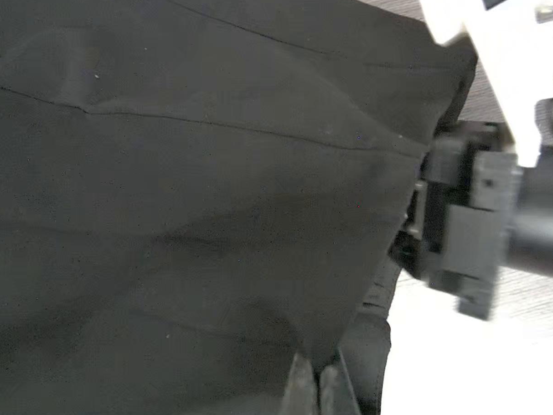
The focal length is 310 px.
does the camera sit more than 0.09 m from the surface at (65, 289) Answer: yes
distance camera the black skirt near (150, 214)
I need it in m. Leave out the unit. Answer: 0.224
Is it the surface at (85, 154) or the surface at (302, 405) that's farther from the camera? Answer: surface at (85, 154)
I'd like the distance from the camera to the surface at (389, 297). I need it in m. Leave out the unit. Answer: 0.205
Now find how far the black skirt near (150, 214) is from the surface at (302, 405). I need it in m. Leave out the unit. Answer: 0.182
